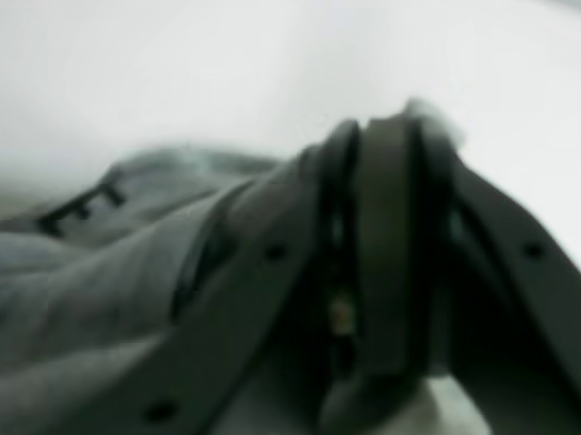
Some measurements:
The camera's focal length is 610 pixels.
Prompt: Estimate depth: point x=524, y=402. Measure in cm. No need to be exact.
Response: 7

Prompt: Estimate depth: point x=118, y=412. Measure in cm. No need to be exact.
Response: 6

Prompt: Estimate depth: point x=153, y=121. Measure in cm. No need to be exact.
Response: 40

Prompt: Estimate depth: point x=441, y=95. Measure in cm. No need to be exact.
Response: 44

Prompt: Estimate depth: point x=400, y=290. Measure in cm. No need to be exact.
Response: 10

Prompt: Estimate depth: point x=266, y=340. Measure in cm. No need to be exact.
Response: 7

